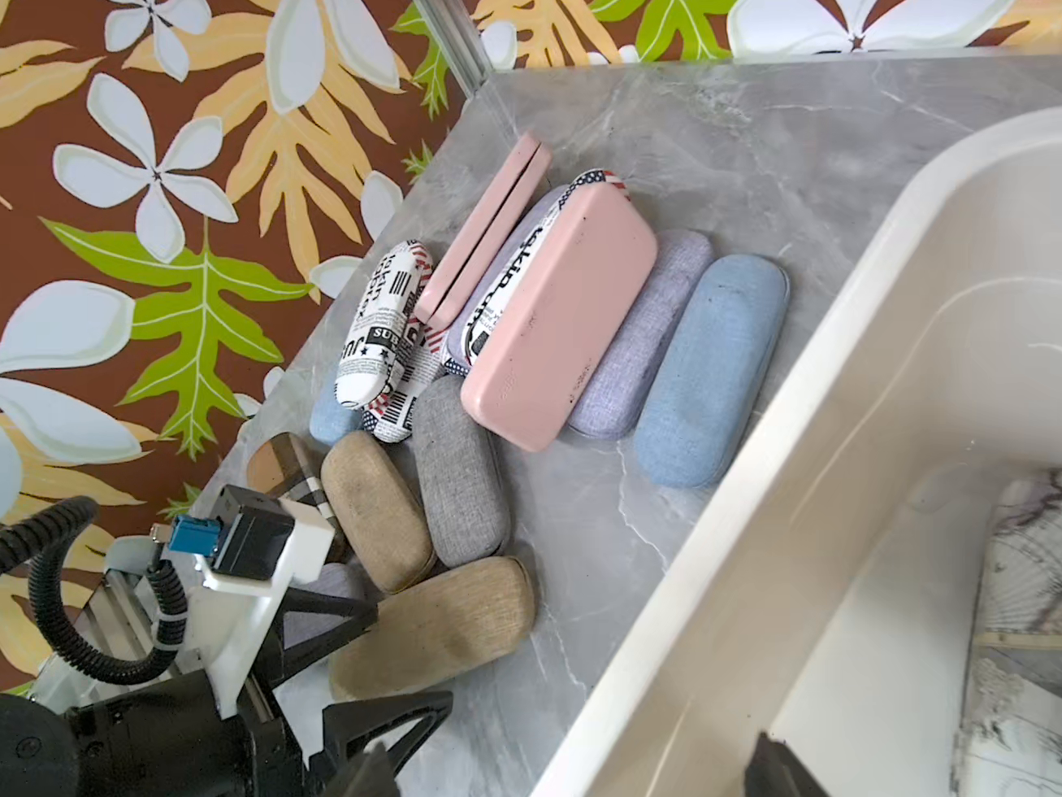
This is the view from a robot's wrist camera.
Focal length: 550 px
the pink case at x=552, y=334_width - 0.072 m
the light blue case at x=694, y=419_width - 0.061 m
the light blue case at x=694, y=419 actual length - 0.161 m
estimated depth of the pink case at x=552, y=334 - 0.354 m
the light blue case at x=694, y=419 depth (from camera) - 0.342 m
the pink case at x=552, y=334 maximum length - 0.164 m
